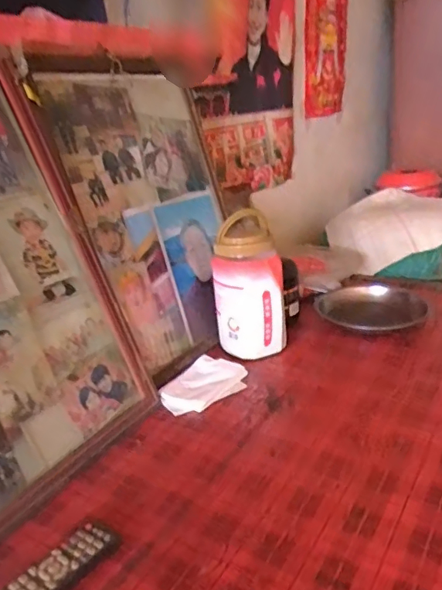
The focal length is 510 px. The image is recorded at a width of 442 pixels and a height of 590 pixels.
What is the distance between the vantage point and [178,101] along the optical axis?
3.453 feet

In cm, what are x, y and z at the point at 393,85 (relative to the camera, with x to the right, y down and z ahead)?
(75.2, -91.0, 225.2)

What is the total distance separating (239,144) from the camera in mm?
1345

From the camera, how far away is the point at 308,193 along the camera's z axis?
5.742 ft

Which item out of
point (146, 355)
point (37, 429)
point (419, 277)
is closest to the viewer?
point (37, 429)

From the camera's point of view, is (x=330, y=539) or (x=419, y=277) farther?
(x=419, y=277)

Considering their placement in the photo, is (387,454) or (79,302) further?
(79,302)

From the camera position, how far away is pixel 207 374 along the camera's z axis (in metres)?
0.89

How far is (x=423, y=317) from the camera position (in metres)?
1.06

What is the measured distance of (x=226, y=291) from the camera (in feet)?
3.10

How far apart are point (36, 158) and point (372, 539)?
67.4cm

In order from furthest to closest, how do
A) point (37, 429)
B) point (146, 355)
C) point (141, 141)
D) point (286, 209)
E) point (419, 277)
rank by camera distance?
point (286, 209)
point (419, 277)
point (141, 141)
point (146, 355)
point (37, 429)

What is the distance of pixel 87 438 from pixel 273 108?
3.628 feet

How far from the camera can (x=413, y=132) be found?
2.23 metres

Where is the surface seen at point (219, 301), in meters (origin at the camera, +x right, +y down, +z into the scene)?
(-0.002, 0.014, 0.970)

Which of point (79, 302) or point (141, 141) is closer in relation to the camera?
point (79, 302)

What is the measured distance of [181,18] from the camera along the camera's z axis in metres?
1.11

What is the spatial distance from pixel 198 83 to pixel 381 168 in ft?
4.56

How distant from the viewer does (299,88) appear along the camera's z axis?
161.0cm

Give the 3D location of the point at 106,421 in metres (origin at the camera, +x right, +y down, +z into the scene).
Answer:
(-0.169, 0.187, 0.747)

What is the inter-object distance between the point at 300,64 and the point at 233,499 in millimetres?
1373

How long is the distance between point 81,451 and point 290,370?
40.1 centimetres

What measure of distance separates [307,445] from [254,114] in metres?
0.98
